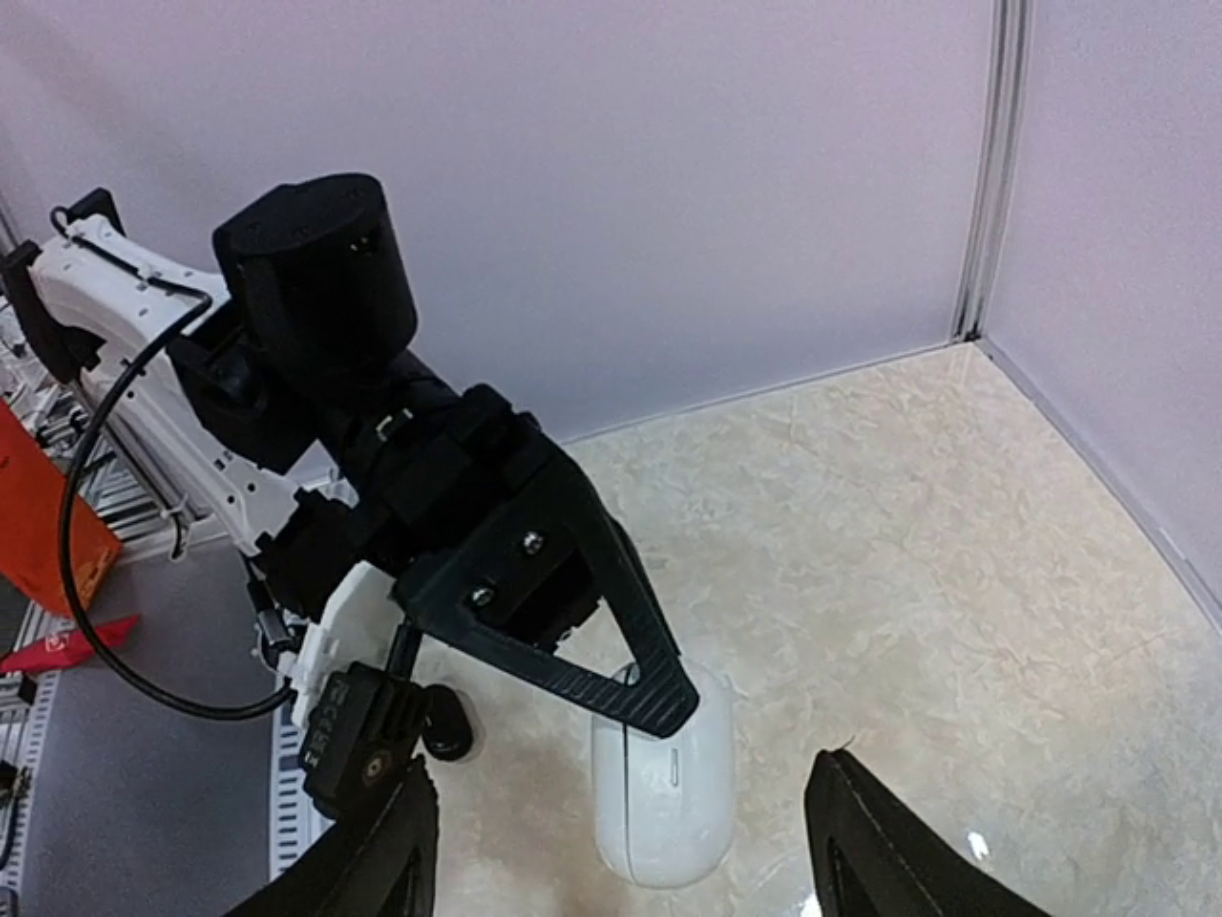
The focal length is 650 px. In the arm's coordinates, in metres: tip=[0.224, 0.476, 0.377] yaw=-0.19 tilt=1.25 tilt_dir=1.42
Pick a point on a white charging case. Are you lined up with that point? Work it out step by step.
White charging case: pixel (663, 791)
Spot straight below the gripper: (660, 874)
Gap right in the picture ≈ 0.003 m
Gap up in the picture ≈ 0.021 m
Picture right, in the arm's axes = (cos(yaw), sin(yaw)) = (cos(-0.19), sin(-0.19)) = (0.982, -0.189)
Picture up, in the arm's axes = (-sin(yaw), cos(yaw)) = (0.189, 0.982)
Move = gap right · picture right + gap up · picture up = 0.003 · (0.982, -0.189) + 0.021 · (0.189, 0.982) = (0.007, 0.020) m
New position = tip + move = (0.224, 0.476) + (0.007, 0.020) = (0.231, 0.496) m
Distance to move = √(0.007² + 0.020²) = 0.021 m
Lined up (within 0.02 m)? 0.021 ≥ 0.02, so no
